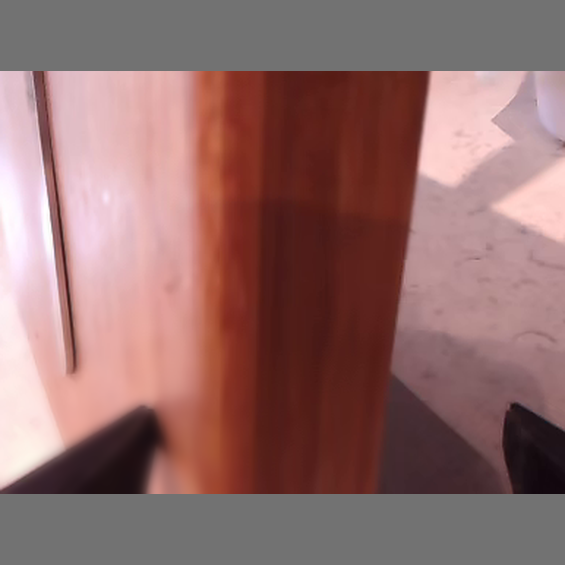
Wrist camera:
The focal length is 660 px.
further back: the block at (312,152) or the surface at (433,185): the surface at (433,185)
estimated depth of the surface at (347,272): 4 inches
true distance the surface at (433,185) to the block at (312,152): 11 inches
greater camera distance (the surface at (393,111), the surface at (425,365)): the surface at (425,365)
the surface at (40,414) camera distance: 12 inches
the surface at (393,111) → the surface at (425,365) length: 7 inches
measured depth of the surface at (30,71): 7 inches
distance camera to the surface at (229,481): 4 inches
